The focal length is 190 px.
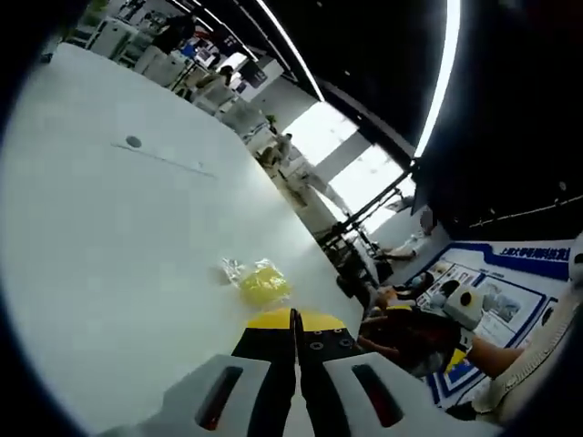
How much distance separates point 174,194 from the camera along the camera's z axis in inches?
11.79

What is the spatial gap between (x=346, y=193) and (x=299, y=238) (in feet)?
14.218

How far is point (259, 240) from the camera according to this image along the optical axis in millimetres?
447

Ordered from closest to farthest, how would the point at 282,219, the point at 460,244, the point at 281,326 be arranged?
the point at 281,326, the point at 282,219, the point at 460,244

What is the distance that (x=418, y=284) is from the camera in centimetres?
158.7

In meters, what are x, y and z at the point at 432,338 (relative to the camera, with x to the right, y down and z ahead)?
(0.247, 0.215, 0.230)

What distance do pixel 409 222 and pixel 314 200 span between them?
3.173m

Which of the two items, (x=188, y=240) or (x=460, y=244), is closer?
(x=188, y=240)

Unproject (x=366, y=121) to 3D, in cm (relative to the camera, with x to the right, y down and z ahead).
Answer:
(174.3, -237.8, 405.5)

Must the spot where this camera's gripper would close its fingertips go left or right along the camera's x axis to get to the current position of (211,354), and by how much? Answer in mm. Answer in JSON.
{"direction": "left", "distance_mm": 92}

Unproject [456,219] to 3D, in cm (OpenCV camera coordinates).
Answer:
(355.6, 2.0, 314.2)

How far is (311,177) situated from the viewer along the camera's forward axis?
4.833m

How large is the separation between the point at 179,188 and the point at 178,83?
336.1 centimetres

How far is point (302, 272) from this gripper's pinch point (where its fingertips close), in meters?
0.397

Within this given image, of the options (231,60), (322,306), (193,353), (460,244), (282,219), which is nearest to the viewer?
(193,353)

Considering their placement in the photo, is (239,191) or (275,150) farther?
(275,150)

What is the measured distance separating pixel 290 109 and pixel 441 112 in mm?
4764

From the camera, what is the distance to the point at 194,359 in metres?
0.143

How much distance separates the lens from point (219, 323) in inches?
8.15

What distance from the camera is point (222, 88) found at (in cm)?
195.0

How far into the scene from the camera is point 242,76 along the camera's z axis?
2.682 metres

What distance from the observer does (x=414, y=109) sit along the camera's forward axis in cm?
242.4

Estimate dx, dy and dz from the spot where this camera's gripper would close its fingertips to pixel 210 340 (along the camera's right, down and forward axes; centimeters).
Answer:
(-9.7, 9.2, 5.4)

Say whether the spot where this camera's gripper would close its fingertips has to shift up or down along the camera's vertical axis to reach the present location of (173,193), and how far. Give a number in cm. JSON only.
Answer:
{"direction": "up", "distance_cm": 9.7}

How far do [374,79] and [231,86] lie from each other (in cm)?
264.9

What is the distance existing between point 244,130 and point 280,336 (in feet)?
10.220

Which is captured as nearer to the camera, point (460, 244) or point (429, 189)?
point (429, 189)
